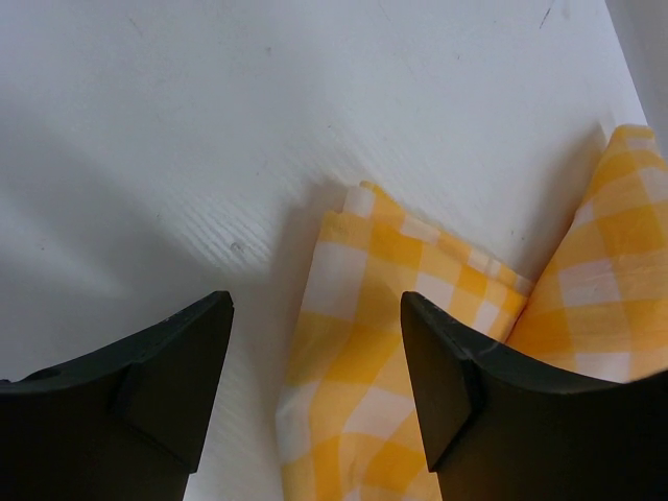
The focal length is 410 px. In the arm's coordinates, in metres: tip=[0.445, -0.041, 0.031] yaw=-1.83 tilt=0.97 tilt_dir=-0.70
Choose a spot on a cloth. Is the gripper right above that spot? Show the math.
Cloth: at (595, 317)
Going straight down, the gripper lands at: (318, 300)
Offset right in the picture ~ 0.154 m
Offset up in the picture ~ -0.020 m
Picture right, in the arm's axes = (cos(yaw), sin(yaw)) = (cos(-1.83), sin(-1.83)) = (-0.256, -0.967)
Picture up, in the arm's axes = (-sin(yaw), cos(yaw)) = (0.967, -0.256)
Move = offset right * picture right + offset up * picture up = 0.154 * (-0.256, -0.967) + (-0.020) * (0.967, -0.256) = (-0.059, -0.144) m
New position = tip + move = (0.445, -0.041) + (-0.059, -0.144) = (0.386, -0.185) m
Distance to move = sqrt((-0.059)**2 + (-0.144)**2) = 0.156 m
Lined up (within 0.02 m)? 0.156 >= 0.02, so no
